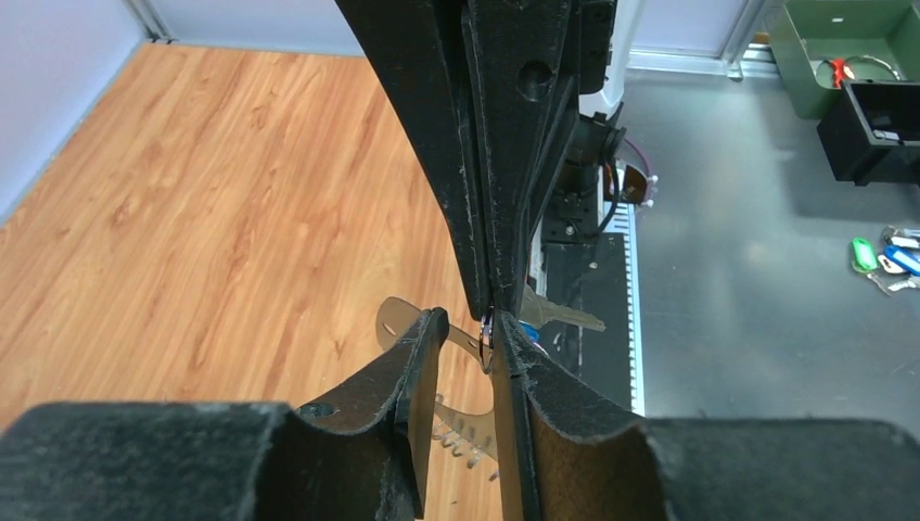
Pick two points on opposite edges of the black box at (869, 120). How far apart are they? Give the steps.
Actual size ≈ 14.1 cm
Opposite edges: (869, 80), (869, 182)
Apparent size = 182 - 80 = 102 px
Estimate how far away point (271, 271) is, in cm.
57.8
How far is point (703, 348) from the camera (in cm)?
51.5
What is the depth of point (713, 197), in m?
0.62
